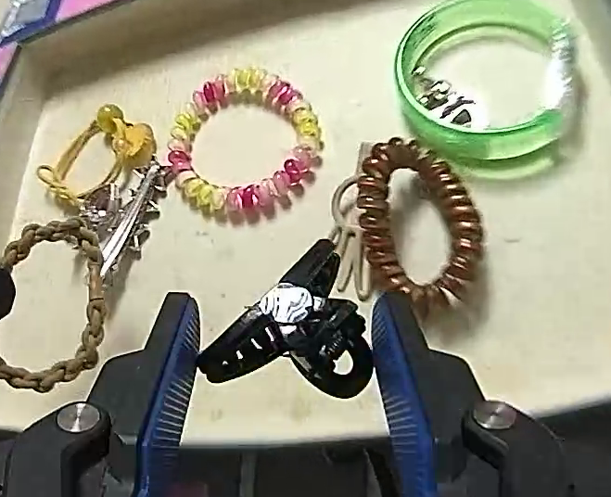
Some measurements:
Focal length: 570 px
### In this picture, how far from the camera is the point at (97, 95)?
roughly 28.3 cm

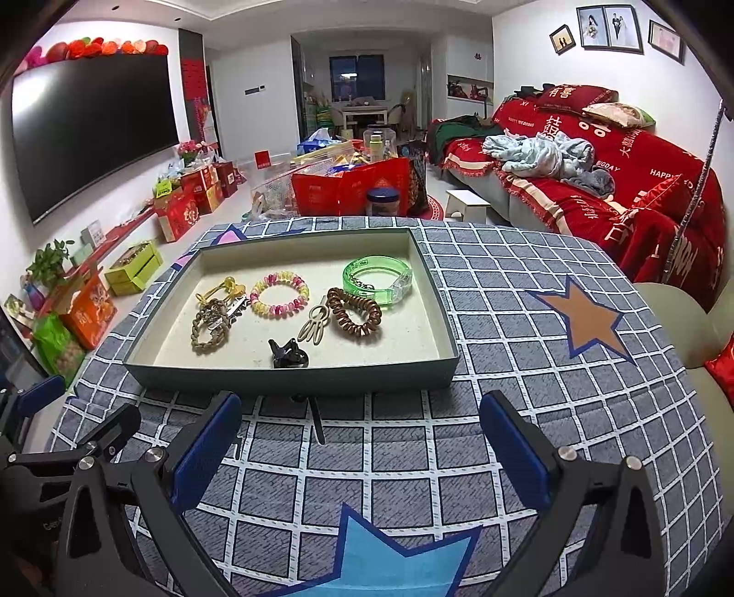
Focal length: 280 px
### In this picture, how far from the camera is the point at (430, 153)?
roughly 242.0 cm

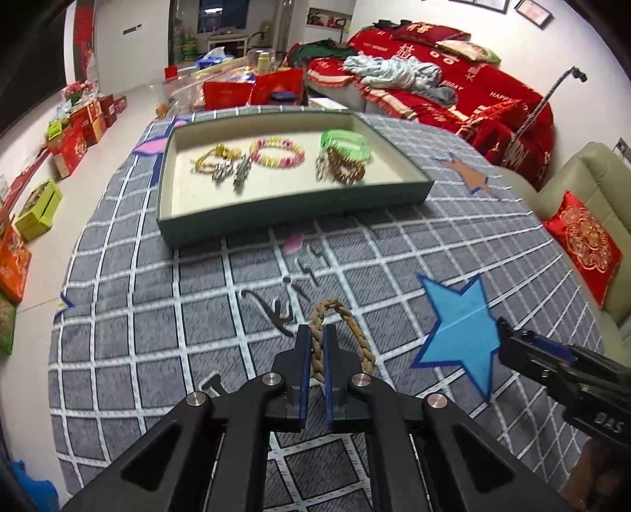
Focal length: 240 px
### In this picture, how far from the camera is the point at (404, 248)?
roughly 22.7 cm

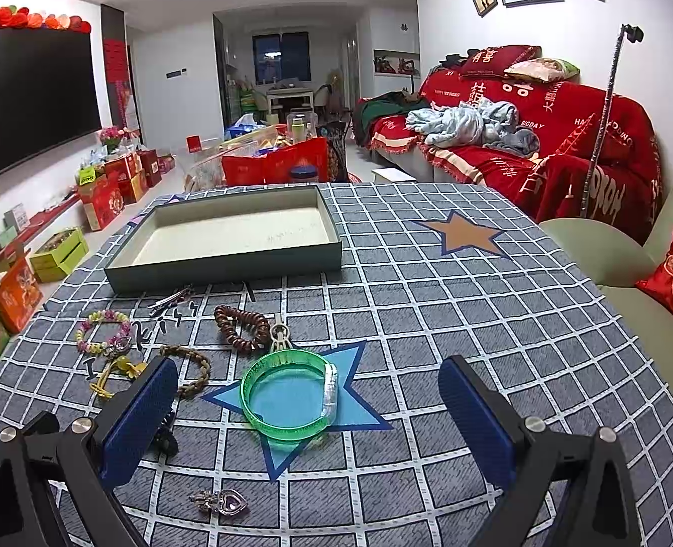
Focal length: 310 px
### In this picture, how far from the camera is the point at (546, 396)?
roughly 20.1 cm

